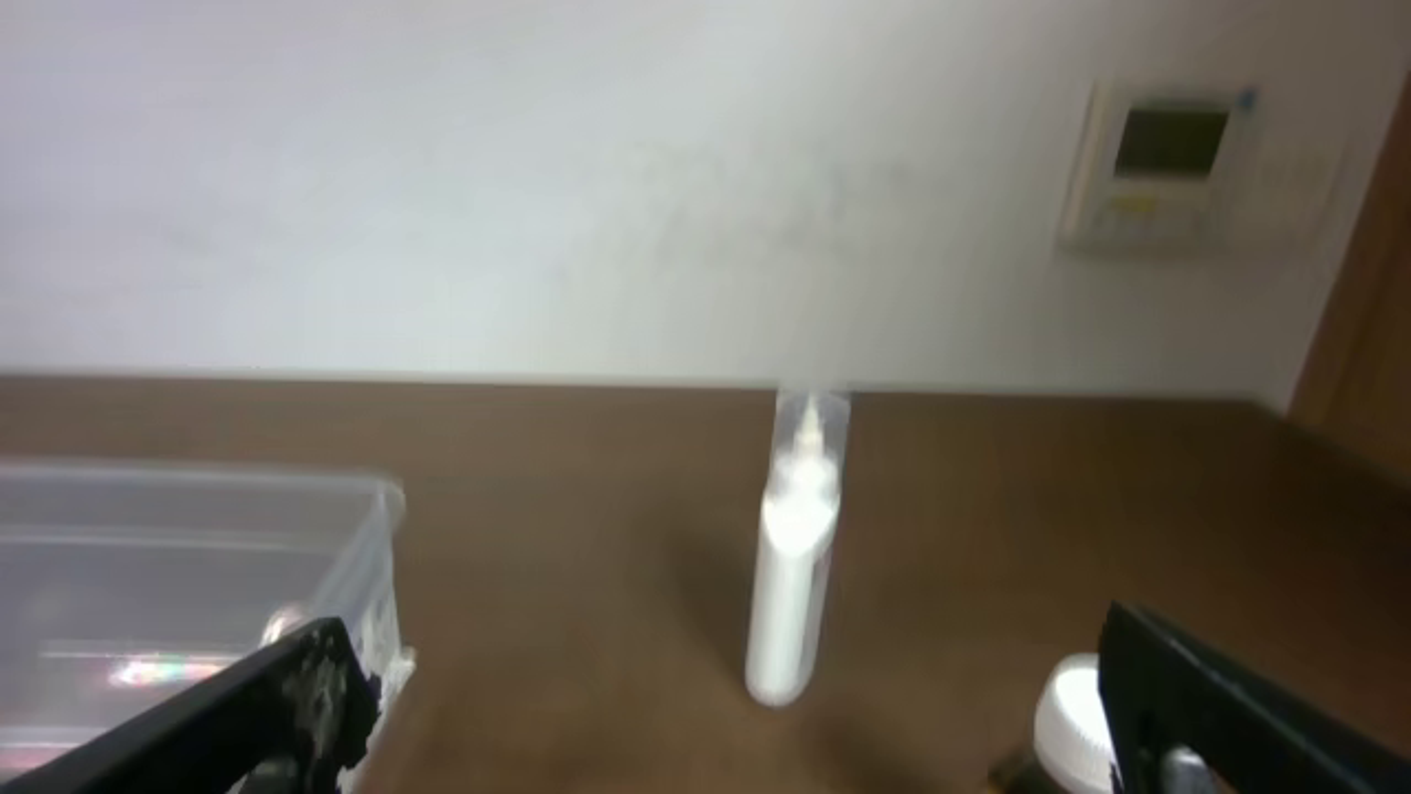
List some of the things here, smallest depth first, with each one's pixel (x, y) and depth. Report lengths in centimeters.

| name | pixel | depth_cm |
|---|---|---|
| white cylindrical object | [1072, 744] | 18.5 |
| white glue bottle | [801, 503] | 28.9 |
| clear plastic container | [124, 587] | 32.3 |
| white wall thermostat | [1154, 168] | 58.0 |

